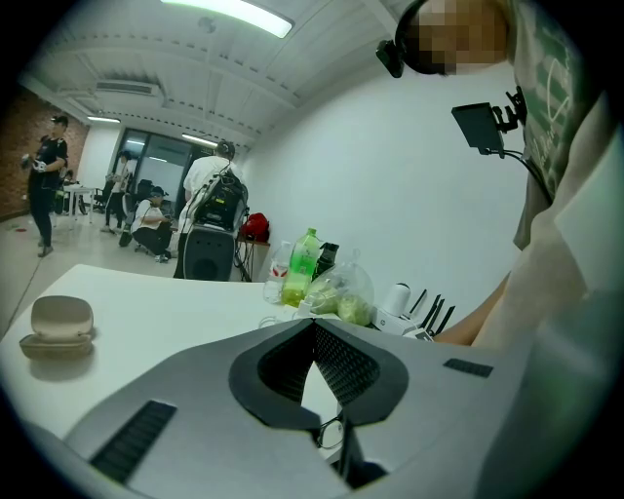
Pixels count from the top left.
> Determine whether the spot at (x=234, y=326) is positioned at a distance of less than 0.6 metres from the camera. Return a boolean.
true
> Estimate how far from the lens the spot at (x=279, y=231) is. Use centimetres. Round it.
Depth: 149 centimetres.
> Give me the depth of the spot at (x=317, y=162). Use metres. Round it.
I'd say 1.19 metres.
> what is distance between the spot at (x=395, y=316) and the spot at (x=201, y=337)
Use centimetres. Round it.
Looks like 58 centimetres.
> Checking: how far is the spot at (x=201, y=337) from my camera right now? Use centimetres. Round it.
Close to 27 centimetres.
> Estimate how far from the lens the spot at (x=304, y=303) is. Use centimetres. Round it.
43 centimetres from the camera.
